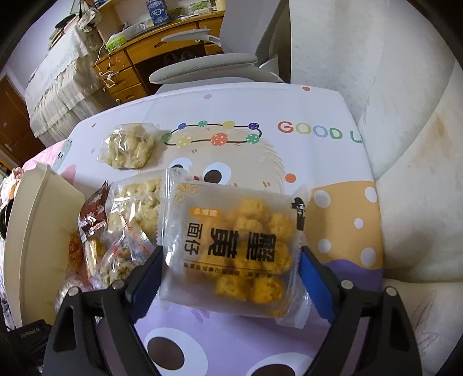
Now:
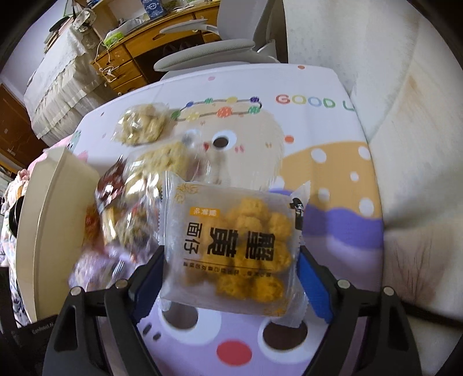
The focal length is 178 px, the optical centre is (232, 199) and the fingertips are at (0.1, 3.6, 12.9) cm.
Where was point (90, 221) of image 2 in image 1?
[73, 248]
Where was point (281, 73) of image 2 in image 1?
[285, 95]
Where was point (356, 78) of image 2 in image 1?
[366, 104]
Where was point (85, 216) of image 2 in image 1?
[69, 242]
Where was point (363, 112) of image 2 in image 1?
[371, 145]
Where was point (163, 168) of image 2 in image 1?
[147, 208]
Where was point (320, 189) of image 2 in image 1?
[321, 241]
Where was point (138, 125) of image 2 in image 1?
[124, 148]
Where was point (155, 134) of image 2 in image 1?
[142, 159]
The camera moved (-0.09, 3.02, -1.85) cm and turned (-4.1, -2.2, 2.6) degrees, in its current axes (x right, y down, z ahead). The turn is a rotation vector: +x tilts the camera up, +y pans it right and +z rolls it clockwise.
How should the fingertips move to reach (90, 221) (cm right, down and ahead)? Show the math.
Same point in image 1: (73, 248)
Lens distortion: too large to triangulate
Depth by eye ~ 18.4 cm
Right of the camera ~ -19.5 cm
Down from the camera ~ 3.0 cm
Offset = (right, down, depth) - fingertips = (-19.5, 3.0, 18.4) - (0.1, 3.6, 12.9) = (-19.6, -0.6, 5.5) cm
Would closing now pinch that exact spot? no
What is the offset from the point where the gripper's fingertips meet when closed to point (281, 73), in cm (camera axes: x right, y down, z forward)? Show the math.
Same point in image 1: (285, 95)
Lens distortion: too large to triangulate
Depth by eye ~ 22.3 cm
Right of the camera ~ 7.9 cm
Down from the camera ~ -20.1 cm
Offset = (right, down, depth) - fingertips = (7.9, -20.1, 22.3) - (0.1, 3.6, 12.9) = (7.8, -23.7, 9.4) cm
Would closing now pinch that exact spot? no
